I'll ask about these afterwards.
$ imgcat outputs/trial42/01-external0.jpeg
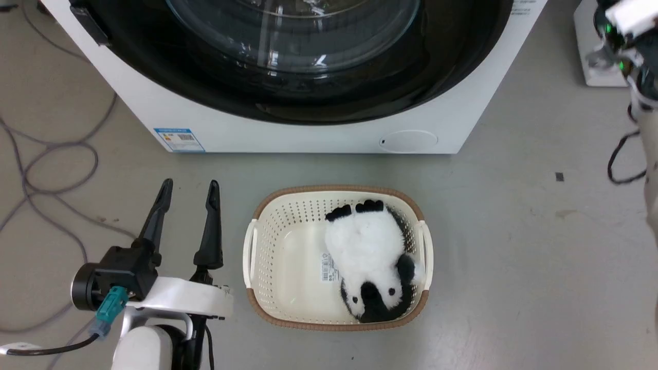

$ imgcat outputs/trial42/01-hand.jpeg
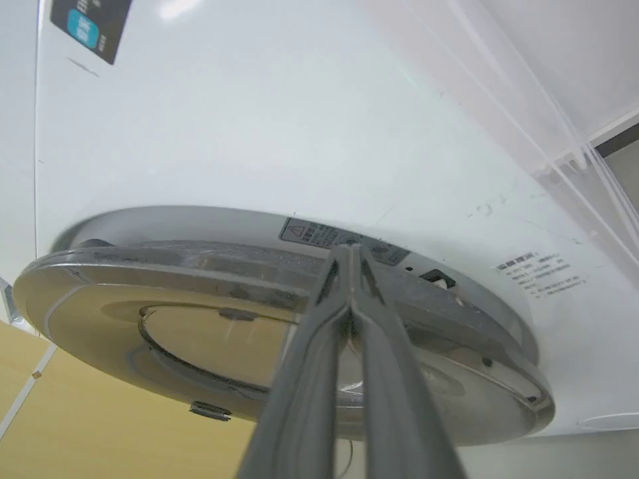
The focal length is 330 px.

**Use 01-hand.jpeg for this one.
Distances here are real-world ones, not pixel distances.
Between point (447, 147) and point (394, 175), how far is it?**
Approx. 25 mm

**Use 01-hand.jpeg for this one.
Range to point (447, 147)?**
Approx. 124 mm

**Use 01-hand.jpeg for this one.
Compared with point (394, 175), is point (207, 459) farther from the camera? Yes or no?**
Yes

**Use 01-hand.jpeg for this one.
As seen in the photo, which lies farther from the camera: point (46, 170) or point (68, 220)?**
Point (68, 220)

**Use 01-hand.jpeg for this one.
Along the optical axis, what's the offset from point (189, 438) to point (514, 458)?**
Approx. -473 mm

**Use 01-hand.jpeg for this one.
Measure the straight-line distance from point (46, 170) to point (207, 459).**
Approx. 1080 mm

